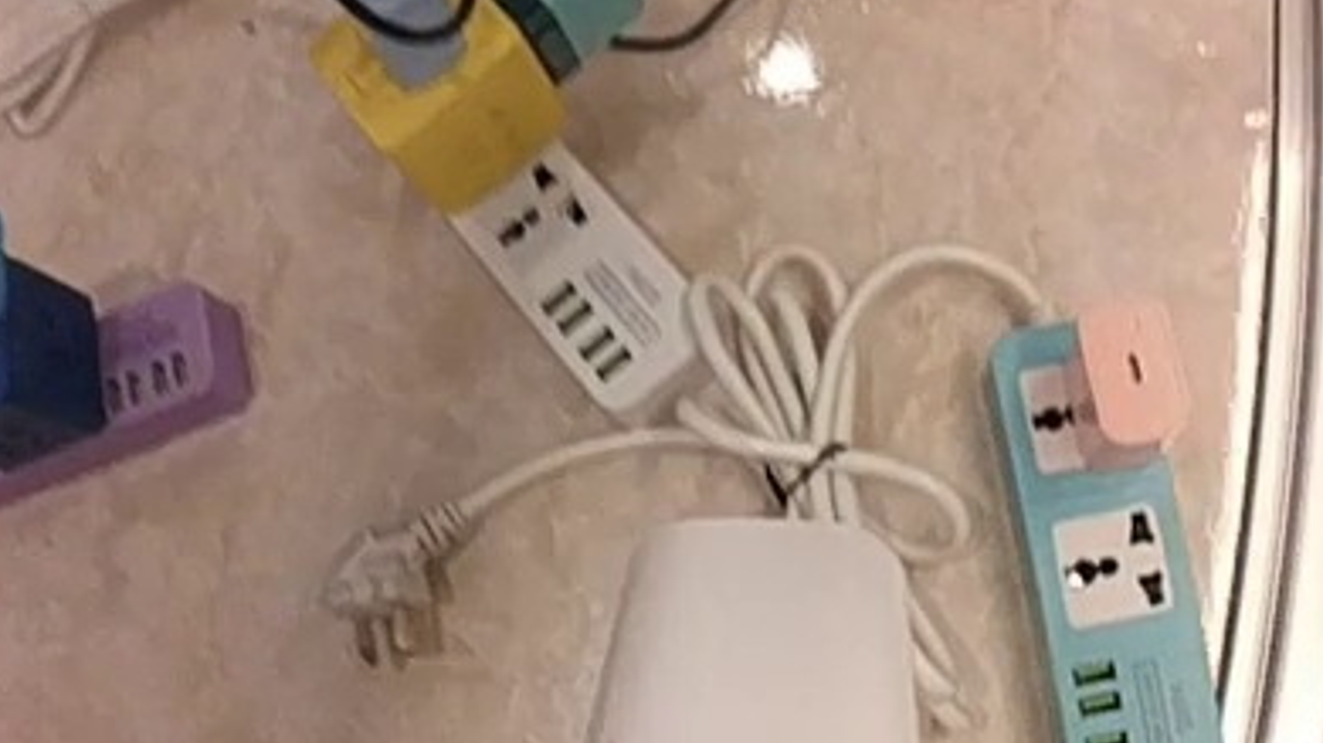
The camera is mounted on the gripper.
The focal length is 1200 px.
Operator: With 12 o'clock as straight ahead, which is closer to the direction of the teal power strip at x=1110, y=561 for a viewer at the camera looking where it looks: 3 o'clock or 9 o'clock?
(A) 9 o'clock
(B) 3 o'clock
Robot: B
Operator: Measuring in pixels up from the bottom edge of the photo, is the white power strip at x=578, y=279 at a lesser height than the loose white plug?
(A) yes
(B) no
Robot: B
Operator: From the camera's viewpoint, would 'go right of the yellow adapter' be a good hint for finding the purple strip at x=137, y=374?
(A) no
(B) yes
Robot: A
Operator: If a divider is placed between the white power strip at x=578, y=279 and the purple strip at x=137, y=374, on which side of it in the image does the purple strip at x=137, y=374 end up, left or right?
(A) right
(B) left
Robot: B
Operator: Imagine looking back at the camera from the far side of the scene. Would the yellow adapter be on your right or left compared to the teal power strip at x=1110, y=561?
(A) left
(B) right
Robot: B
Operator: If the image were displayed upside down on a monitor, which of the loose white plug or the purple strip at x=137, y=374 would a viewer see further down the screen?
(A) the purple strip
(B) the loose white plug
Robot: A
